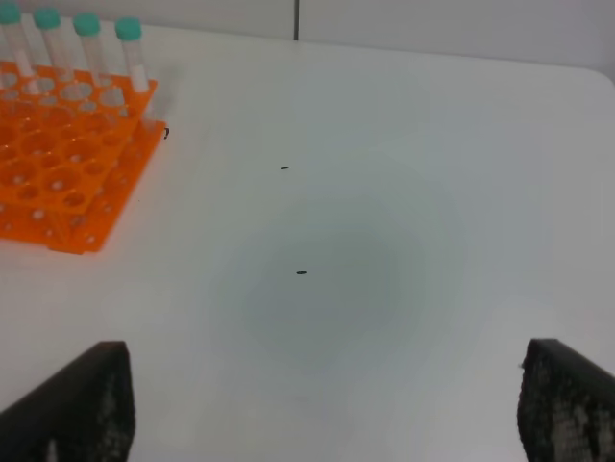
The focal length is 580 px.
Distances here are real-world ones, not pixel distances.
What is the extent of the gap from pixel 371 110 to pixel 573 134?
0.202m

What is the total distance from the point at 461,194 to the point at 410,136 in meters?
0.088

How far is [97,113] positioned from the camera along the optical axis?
0.501 meters

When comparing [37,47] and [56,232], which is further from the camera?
[37,47]

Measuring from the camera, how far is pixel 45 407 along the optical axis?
0.086m

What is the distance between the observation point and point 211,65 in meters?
0.647

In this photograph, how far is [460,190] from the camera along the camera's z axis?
0.536 metres

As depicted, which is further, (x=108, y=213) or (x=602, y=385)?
(x=108, y=213)

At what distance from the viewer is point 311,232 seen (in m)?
0.498

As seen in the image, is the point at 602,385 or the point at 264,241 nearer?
the point at 602,385

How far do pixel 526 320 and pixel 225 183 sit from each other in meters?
0.279

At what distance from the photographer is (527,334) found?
0.440 m

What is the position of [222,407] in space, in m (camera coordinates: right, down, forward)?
(-0.059, 0.118, 0.396)

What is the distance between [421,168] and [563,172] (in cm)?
13.3

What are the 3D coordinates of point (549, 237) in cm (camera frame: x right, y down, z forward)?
(20.4, 0.5, 50.3)

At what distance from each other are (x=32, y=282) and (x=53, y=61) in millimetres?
190

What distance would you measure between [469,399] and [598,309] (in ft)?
0.446

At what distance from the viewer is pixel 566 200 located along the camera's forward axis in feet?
1.743

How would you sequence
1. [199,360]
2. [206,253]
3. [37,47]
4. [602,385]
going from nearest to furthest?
[602,385], [199,360], [206,253], [37,47]

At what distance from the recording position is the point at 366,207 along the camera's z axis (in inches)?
20.41

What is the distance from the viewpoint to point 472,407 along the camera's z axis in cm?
40.1

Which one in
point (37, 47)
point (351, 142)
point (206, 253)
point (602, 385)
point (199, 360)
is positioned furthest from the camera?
point (37, 47)

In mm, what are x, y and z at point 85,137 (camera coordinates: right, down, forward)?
(-186, -78, 489)
